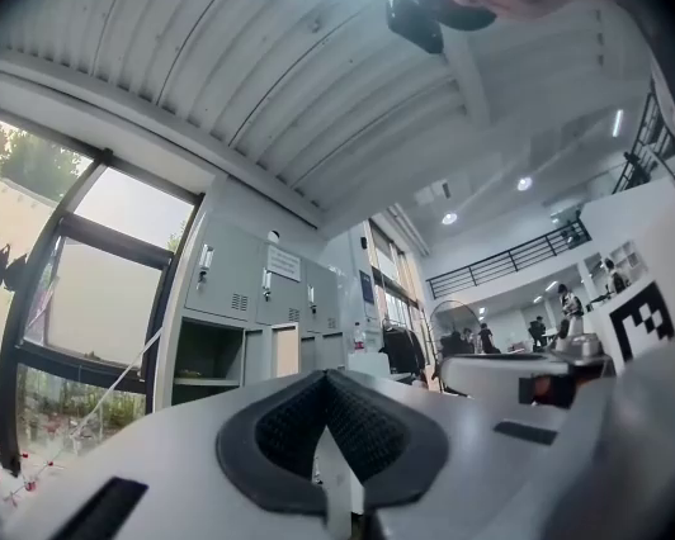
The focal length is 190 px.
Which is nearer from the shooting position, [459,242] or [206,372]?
[206,372]

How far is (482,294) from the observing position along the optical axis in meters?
4.862

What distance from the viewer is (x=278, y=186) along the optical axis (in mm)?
1725

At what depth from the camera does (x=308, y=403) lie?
8.4 cm

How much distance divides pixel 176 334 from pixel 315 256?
157.8cm

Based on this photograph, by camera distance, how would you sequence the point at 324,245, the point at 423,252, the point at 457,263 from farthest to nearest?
the point at 423,252
the point at 457,263
the point at 324,245

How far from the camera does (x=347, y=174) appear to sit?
1.814 meters

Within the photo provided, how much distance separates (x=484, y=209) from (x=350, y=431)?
6.613 metres

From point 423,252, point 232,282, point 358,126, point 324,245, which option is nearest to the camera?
point 232,282

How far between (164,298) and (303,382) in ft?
4.686

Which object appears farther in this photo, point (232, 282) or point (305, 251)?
point (305, 251)

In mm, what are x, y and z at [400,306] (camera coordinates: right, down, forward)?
(1482, 839, 4365)

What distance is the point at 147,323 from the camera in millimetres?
903

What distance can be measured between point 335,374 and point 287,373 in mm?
564

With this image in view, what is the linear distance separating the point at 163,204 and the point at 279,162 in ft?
3.540

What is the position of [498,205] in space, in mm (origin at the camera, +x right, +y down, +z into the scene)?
(4670, -1914, 4622)

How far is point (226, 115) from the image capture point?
113.9 cm

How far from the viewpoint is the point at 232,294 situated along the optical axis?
0.701 metres

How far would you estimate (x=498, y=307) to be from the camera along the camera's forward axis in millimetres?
4466

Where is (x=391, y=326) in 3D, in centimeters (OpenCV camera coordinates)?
(77.6, 80.0, 262.7)

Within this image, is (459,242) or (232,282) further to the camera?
(459,242)

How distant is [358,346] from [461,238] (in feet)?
20.290

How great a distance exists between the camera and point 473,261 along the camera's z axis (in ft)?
17.289
